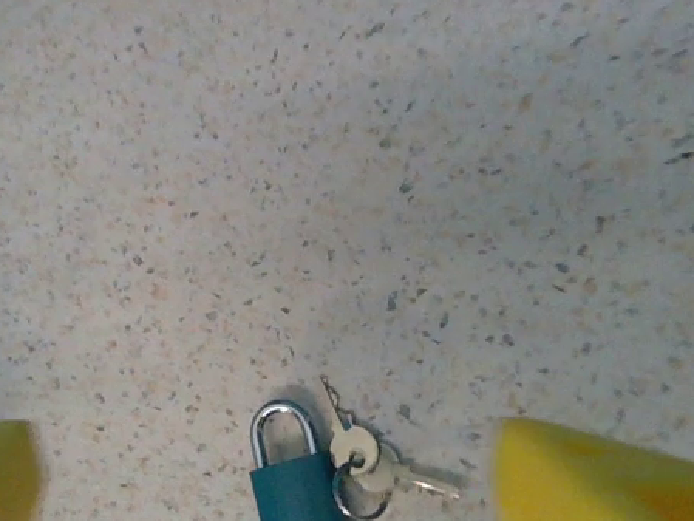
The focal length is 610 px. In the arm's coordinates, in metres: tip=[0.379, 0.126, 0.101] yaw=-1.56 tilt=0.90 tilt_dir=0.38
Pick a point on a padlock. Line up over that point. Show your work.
Padlock: pixel (302, 518)
Going straight down, the gripper lands at: (402, 452)
Error right in the image ≈ -0.027 m
Error up in the image ≈ -0.017 m
Image right, in the arm's axes = (cos(yaw), sin(yaw)) = (cos(-1.56), sin(-1.56)) = (0.011, -1.000)
Image up, in the arm's axes = (-sin(yaw), cos(yaw)) = (1.000, 0.011)
Move = error right * image right + error up * image up = -0.027 * (0.011, -1.000) + (-0.017) * (1.000, 0.011) = (-0.017, 0.027) m
New position = tip + move = (0.379, 0.126) + (-0.017, 0.027) = (0.362, 0.153) m
Length of the move = sqrt((-0.017)^2 + 0.027^2) = 0.032 m
Lined up before the move (within 0.02 m)? 0.032 >= 0.02, so no
